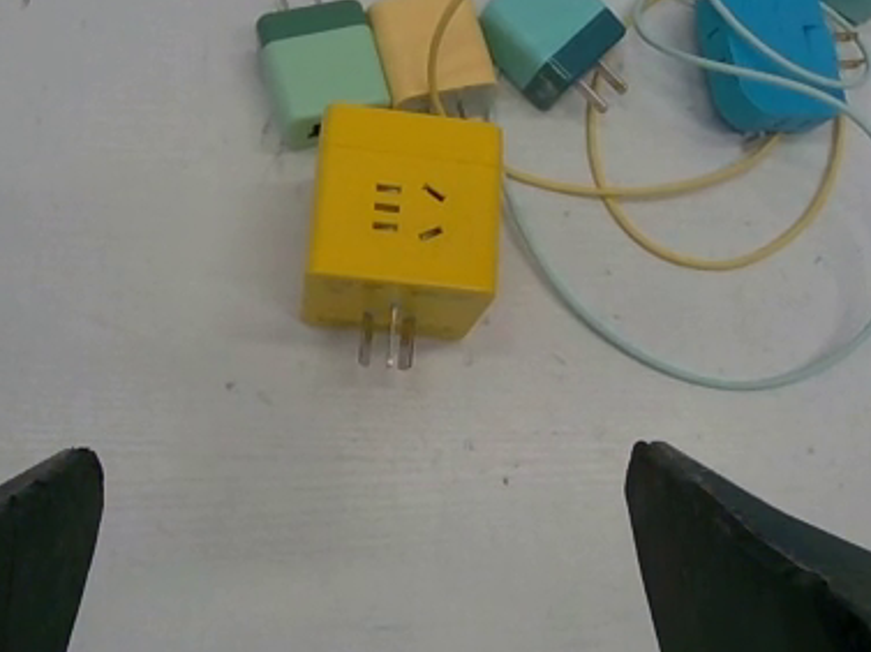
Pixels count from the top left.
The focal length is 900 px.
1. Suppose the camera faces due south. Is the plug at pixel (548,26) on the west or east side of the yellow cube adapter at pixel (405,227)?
west
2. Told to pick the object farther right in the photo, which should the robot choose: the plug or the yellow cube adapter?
the plug
